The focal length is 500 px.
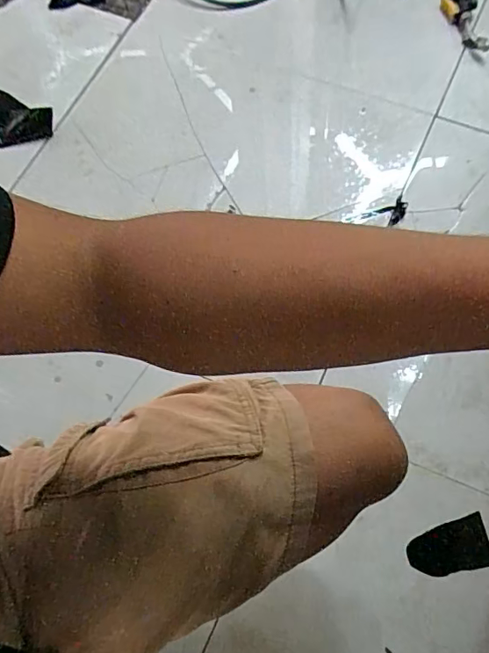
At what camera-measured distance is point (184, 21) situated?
3.228 ft

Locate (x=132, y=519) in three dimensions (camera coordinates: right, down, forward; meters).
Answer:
(-0.078, 0.137, 0.336)

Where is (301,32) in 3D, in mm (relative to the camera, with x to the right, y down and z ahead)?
(109, -522, 996)

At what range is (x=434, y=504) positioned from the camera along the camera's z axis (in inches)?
24.26

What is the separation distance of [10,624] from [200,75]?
0.90 m

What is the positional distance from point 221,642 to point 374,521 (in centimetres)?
24.7

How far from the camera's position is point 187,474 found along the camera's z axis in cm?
34.1

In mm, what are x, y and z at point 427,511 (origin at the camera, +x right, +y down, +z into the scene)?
(242, 247, 612)

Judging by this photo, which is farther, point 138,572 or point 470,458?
point 470,458

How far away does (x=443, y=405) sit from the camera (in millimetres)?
669

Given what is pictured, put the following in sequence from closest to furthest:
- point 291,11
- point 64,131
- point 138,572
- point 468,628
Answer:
point 138,572 → point 468,628 → point 64,131 → point 291,11

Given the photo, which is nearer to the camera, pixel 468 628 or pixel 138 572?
pixel 138 572

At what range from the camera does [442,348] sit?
177 millimetres

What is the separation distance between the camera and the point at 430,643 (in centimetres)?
53.8

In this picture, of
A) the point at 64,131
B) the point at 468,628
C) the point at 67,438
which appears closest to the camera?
the point at 67,438

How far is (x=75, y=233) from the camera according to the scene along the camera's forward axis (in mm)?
250

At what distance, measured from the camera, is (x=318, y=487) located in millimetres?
356

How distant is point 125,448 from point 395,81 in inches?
33.46

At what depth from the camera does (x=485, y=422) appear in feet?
2.16

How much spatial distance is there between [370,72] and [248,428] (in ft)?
2.62

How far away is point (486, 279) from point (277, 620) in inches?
22.91

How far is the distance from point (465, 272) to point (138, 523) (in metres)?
0.28

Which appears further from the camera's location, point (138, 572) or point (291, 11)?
point (291, 11)
